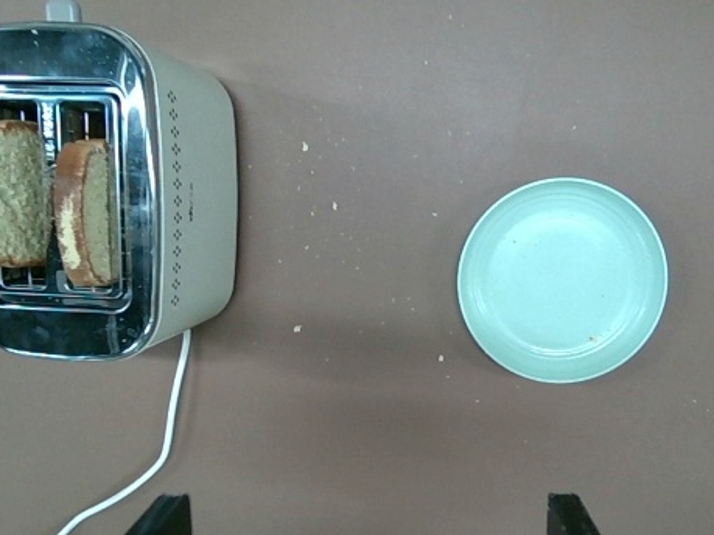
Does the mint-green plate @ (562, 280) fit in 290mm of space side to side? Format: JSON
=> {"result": true}
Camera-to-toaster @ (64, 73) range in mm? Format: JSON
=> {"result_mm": 422}
